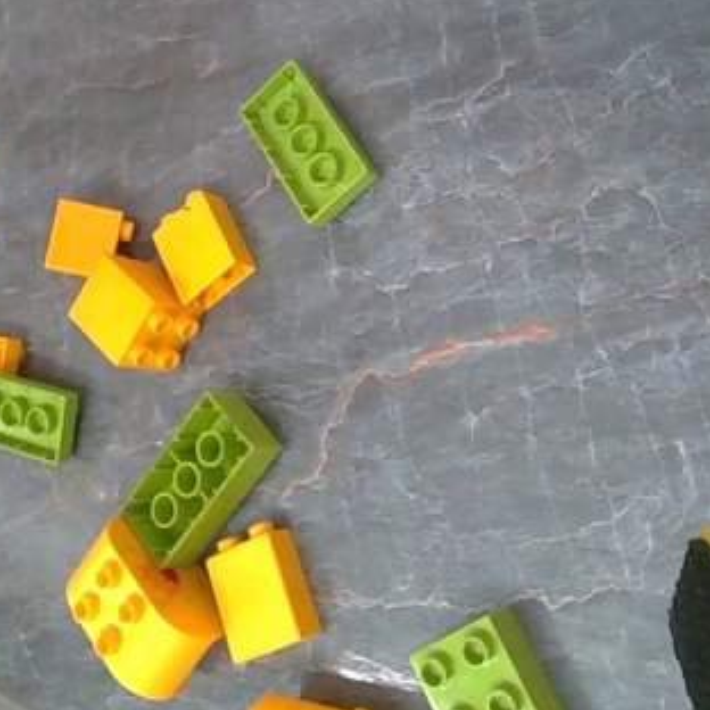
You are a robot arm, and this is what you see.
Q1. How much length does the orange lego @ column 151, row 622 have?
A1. Approx. 2.3 in

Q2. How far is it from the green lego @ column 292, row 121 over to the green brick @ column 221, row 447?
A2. Approx. 5.2 in

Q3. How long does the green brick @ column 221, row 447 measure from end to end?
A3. Approx. 2.7 in

